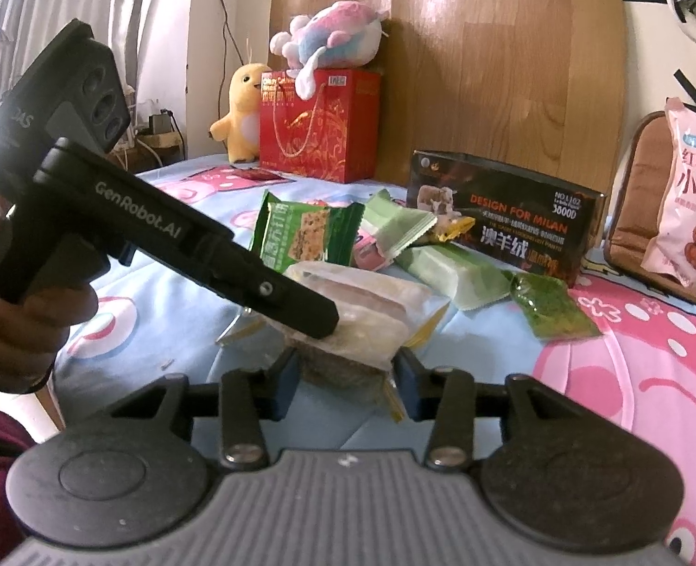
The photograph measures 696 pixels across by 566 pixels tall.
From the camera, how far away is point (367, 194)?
0.484m

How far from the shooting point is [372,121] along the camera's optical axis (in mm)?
561

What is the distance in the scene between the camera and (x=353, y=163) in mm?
560

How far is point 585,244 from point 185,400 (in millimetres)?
304

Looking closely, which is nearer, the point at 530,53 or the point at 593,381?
the point at 593,381

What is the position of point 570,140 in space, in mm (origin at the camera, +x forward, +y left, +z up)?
(400, -329, 207)

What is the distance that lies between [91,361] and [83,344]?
2.1cm

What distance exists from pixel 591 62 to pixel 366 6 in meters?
0.370

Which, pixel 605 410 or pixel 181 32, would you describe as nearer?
pixel 605 410

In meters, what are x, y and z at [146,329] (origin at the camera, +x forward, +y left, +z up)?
(0.190, 0.127, -0.030)

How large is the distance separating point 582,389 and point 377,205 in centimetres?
22.4

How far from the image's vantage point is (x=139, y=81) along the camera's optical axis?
85.3 centimetres

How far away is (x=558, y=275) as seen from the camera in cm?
26.5

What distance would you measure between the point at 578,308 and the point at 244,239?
0.957ft

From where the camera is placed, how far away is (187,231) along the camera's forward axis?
10.9 centimetres

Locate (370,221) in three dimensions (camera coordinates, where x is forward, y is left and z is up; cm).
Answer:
(29.1, -1.9, 5.2)

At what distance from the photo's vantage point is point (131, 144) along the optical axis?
703 mm

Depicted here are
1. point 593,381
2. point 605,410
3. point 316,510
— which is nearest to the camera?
point 316,510

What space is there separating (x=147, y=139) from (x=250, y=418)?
2.924 ft

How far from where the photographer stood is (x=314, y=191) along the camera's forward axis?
47.7 cm

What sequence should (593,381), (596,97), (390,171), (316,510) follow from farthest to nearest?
(390,171) → (596,97) → (593,381) → (316,510)

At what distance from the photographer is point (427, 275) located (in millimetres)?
253

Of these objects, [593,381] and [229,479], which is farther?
[593,381]
